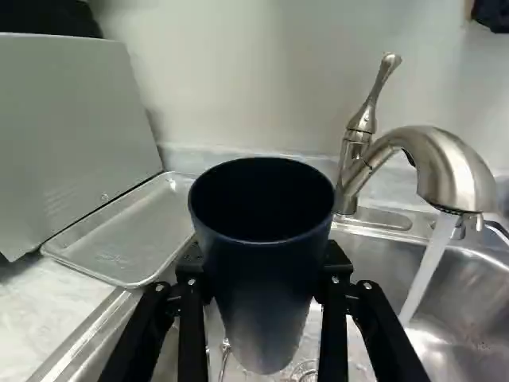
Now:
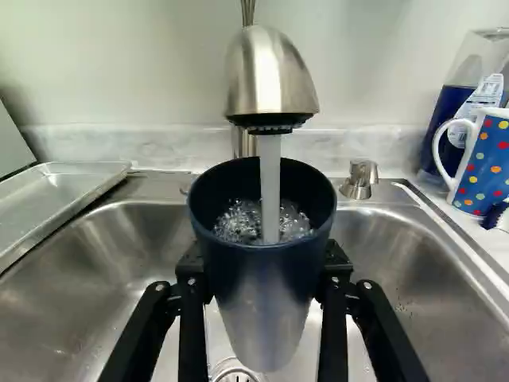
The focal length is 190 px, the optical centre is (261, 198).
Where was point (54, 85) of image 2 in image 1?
[186, 113]
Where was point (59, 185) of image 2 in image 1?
[177, 191]
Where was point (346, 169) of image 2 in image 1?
hidden
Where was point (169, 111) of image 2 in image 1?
[274, 140]
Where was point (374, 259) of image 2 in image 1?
[462, 299]
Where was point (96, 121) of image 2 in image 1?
[212, 142]
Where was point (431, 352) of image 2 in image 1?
out of view
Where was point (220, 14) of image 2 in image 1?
[339, 67]
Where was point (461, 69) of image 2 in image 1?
out of view
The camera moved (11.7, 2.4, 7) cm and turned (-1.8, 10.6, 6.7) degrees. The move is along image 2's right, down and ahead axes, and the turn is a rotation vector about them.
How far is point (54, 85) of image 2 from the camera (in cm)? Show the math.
In image 1: (186, 113)
Lens distortion: too large to triangulate
Depth by eye ≈ 37.7 cm
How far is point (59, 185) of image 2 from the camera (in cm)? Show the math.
In image 1: (177, 191)
Lens distortion: too large to triangulate
Depth by eye ≈ 38.9 cm
